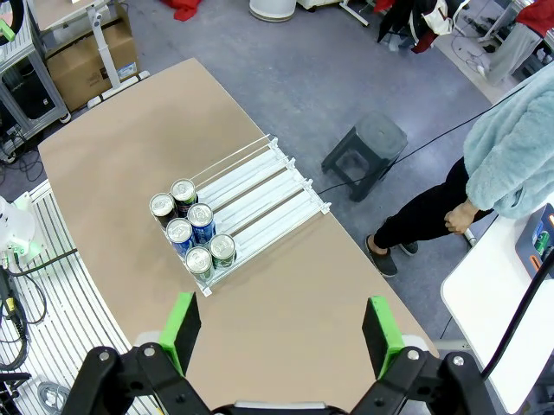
Query: How much distance lies between the point at <409, 52> and the point at <202, 150>, point to point in meters?
Result: Approximately 2.63 m
Query: distance from camera to the point at <481, 226> in meters?
Result: Approximately 1.95 m
Query: How much distance separates the camera from the point at <48, 187> in meters?
Result: Approximately 0.84 m
Query: Given the point at <320, 271> and the point at <394, 261>, return the one closer to the camera.
Result: The point at <320, 271>
Query: Out of the point at <409, 52> and the point at <238, 78>, which one is the farther away?
Result: The point at <409, 52>
Query: The point at <202, 150> — depth in meters?
Result: Approximately 0.82 m
